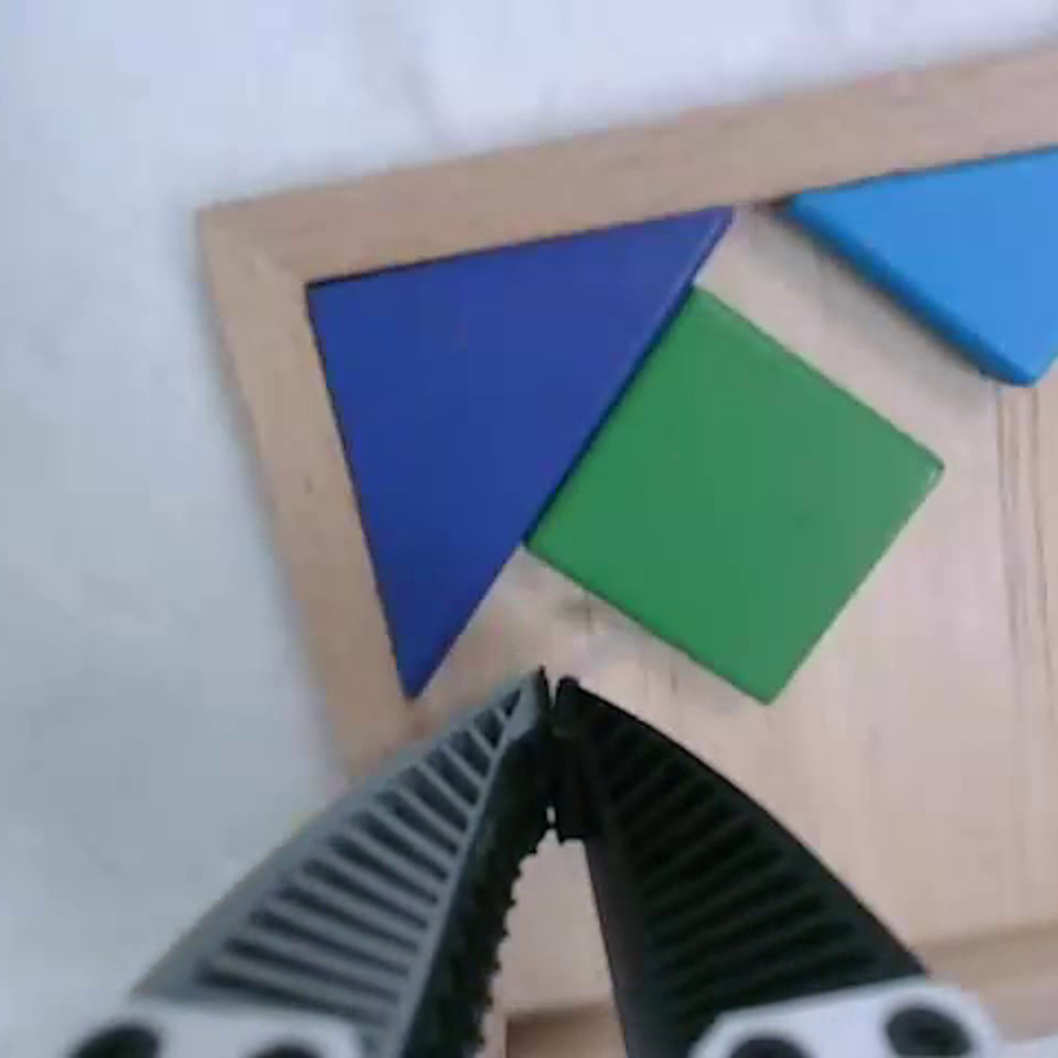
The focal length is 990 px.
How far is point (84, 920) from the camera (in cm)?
13.7
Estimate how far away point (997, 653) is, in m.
0.128
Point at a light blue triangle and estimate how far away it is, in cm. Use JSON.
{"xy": [1006, 232], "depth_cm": 10.9}
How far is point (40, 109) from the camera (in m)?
0.113
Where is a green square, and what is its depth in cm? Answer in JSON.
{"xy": [739, 488], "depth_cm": 11.6}
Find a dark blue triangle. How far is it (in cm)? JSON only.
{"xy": [477, 419], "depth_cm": 11.3}
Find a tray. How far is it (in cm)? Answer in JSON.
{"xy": [256, 395], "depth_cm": 11.2}
